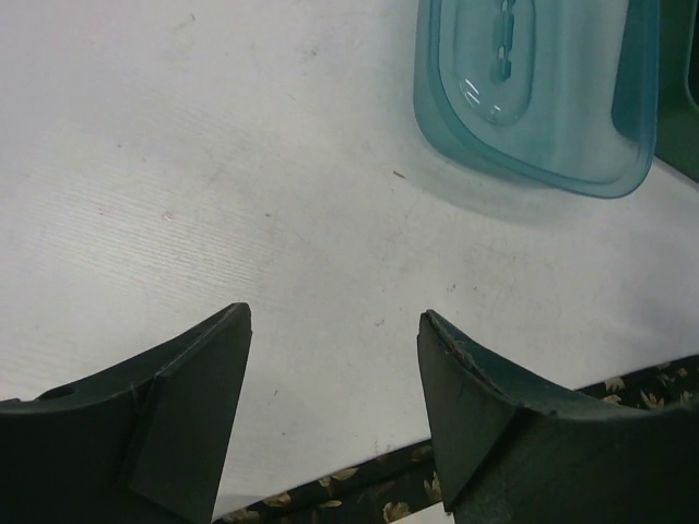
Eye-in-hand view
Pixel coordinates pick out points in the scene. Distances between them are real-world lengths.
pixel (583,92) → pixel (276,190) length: 0.376 m
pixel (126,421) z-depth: 0.069 m
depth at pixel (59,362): 0.270 m
